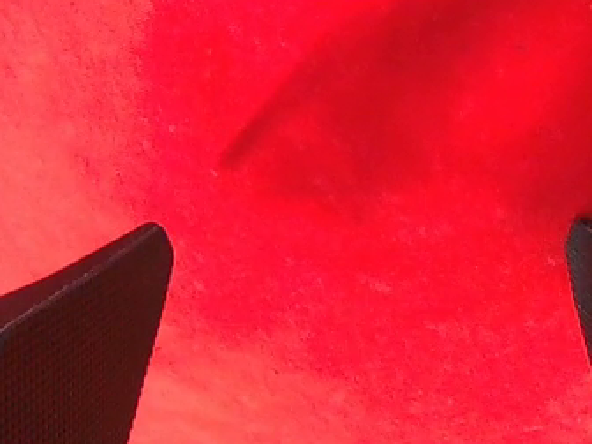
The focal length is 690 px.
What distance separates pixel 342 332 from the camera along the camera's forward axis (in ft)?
0.581

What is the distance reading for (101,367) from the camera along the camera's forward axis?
12.4 cm

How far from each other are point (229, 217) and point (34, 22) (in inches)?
2.45

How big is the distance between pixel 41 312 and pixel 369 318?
0.283 ft

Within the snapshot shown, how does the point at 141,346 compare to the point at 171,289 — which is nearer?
the point at 141,346

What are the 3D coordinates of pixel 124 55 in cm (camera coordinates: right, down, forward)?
(-3.8, -3.7, 15.6)

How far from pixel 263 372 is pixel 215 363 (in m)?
0.014

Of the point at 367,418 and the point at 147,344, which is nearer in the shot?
the point at 147,344

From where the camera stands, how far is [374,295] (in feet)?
0.549

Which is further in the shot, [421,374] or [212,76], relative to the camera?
[421,374]

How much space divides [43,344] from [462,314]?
0.307ft

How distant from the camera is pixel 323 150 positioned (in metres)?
0.151

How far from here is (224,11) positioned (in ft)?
0.462

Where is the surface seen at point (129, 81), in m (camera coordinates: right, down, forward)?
(-0.037, -0.032, 0.159)

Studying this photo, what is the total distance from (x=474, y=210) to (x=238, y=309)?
0.070 metres

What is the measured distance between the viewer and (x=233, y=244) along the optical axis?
17.4 centimetres

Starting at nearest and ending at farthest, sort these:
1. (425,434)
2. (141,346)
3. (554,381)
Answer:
(141,346)
(554,381)
(425,434)

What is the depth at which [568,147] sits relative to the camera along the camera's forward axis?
0.131 meters

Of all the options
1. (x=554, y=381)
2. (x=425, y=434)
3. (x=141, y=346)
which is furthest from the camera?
(x=425, y=434)

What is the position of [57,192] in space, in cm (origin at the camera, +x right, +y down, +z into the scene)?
(-6.0, -0.8, 18.6)

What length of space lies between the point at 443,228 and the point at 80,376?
77 millimetres

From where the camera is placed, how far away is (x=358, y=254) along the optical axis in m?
0.162

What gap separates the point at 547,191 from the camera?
0.451 feet
